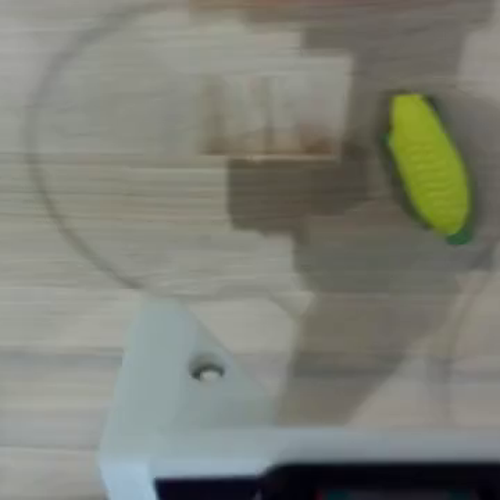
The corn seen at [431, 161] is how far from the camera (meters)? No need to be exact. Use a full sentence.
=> In camera coordinates, the corn seen at [431, 161] has a depth of 0.29 meters.
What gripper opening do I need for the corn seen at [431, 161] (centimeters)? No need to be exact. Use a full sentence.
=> The real-world width of the corn seen at [431, 161] is close to 4 centimeters.
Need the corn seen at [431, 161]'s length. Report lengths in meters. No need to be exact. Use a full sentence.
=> Measured end to end, the corn seen at [431, 161] is approximately 0.10 meters.
